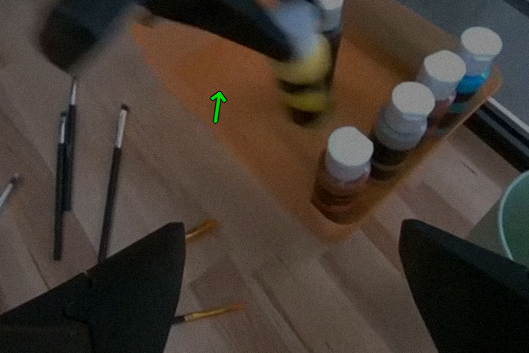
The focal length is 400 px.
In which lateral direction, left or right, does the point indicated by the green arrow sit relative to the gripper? left
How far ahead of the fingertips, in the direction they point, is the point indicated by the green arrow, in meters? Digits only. 0.283
